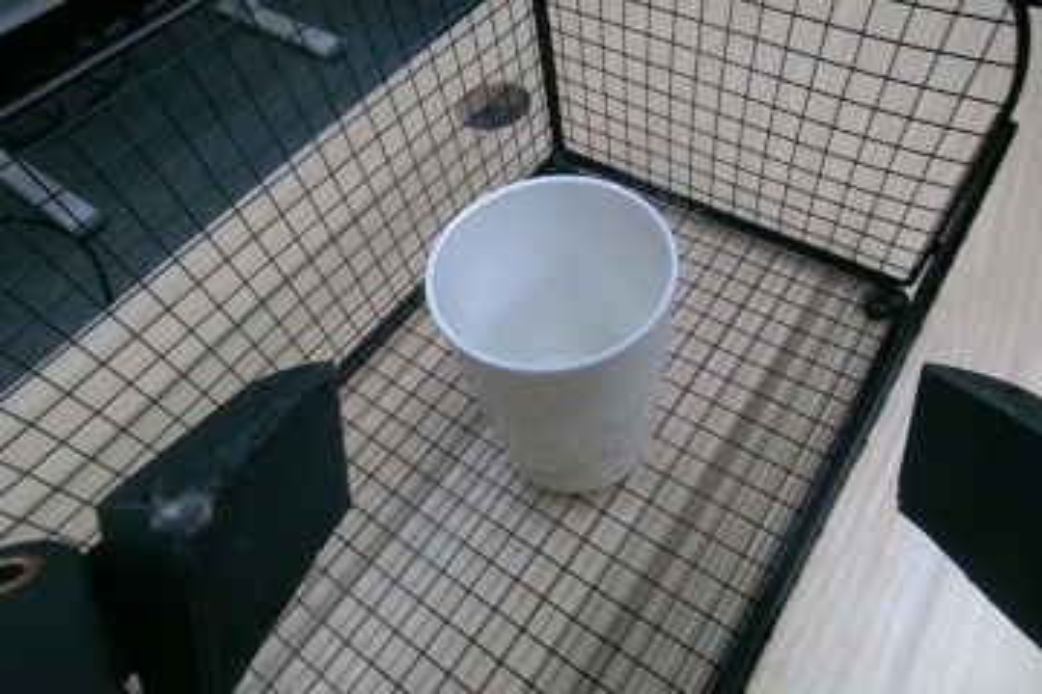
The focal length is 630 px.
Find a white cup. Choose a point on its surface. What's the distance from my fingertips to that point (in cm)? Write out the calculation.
Where the fingertips would meet: at (621, 389), depth ≈ 11.4 cm
White cup: at (551, 267), depth ≈ 23.2 cm
Ahead = object depth − fingertip depth = 23.2 − 11.4 = 11.8 cm
Right of the fingertips ≈ -1.6 cm
Down from the fingertips ≈ -3.7 cm
Distance = √(ahead² + right² + down²) = √(11.8² + (-1.6)² + (-3.7)²) = 12.5 cm
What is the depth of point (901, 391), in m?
0.269
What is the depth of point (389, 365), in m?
0.297
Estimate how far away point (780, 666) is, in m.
0.216
